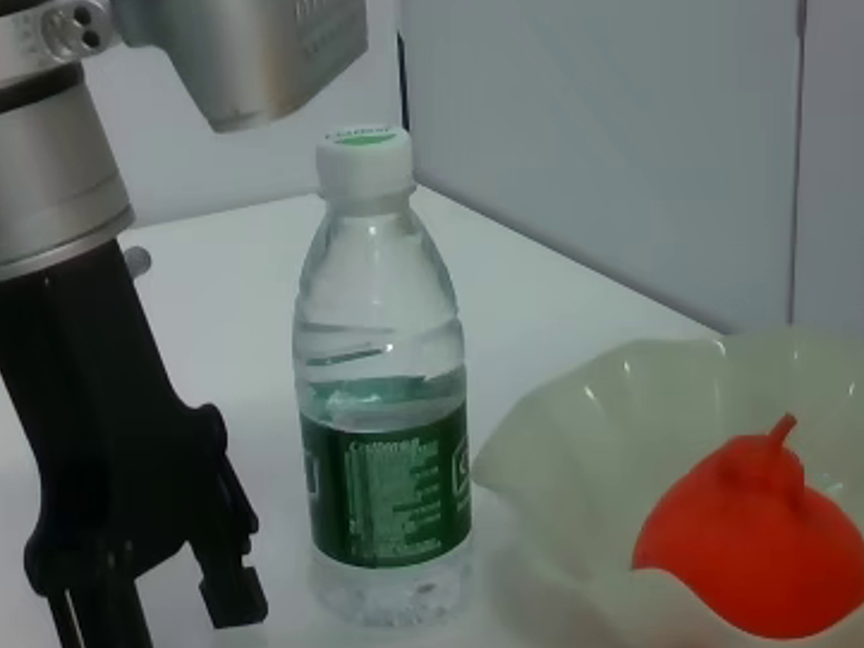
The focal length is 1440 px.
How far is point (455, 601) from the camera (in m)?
0.527
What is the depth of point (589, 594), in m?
0.458
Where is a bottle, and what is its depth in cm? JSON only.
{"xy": [381, 393], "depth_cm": 48.9}
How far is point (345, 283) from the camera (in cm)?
48.6
